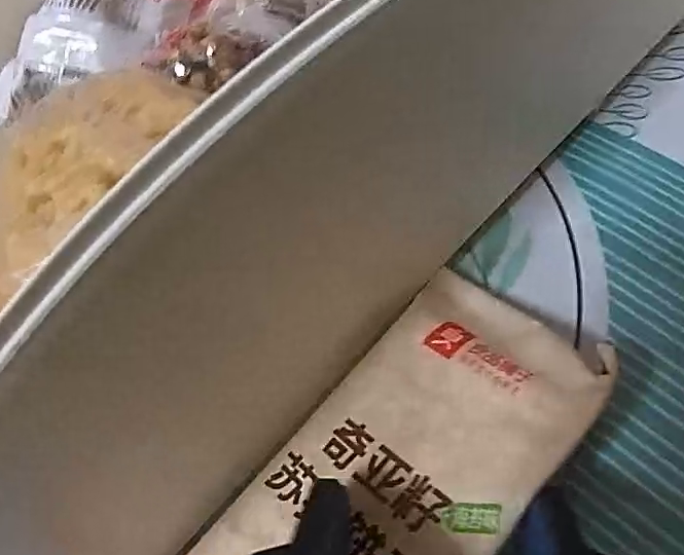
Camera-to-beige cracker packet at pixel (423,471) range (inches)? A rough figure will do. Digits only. 5
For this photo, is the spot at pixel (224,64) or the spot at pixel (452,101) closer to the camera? spot at pixel (452,101)
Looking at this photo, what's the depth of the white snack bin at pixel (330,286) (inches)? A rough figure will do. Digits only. 5
